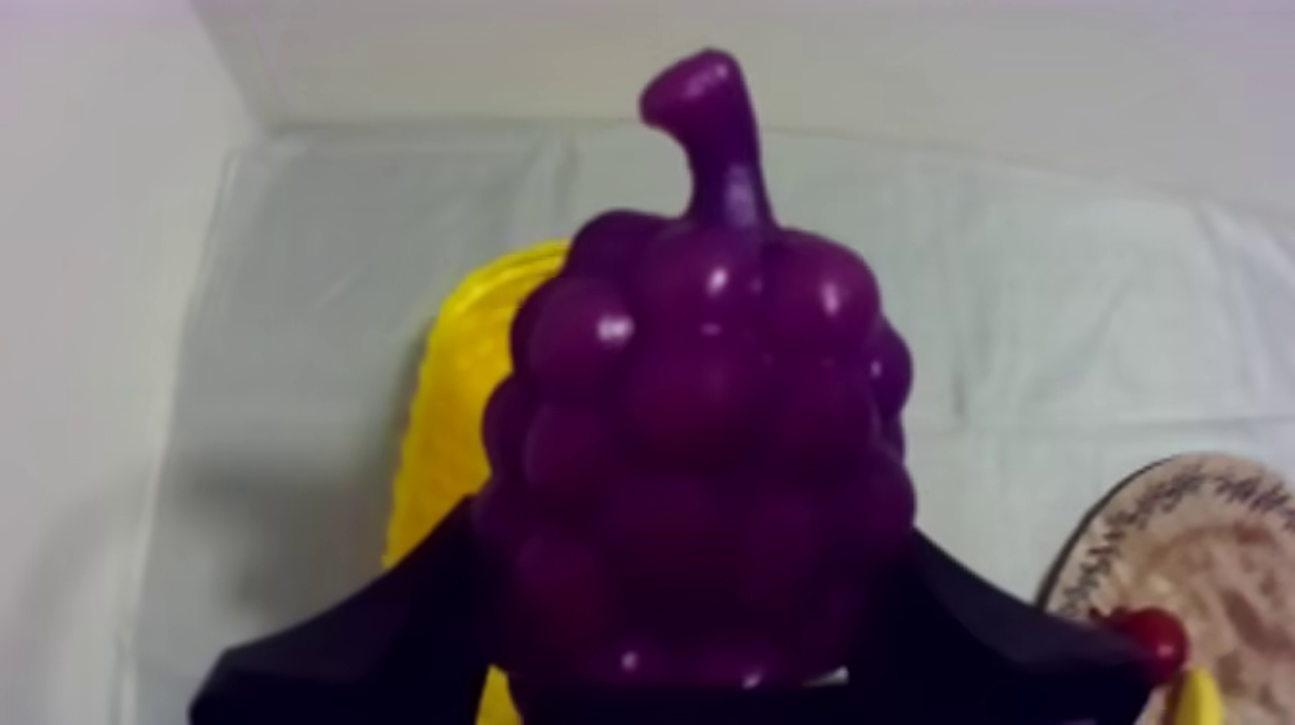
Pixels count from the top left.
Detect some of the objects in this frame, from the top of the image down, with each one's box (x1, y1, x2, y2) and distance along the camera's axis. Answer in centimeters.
- yellow plastic basket: [383, 241, 568, 725], 36.5 cm
- patterned plate: [1043, 455, 1295, 725], 39.0 cm
- red toy fruit: [1097, 607, 1189, 686], 33.2 cm

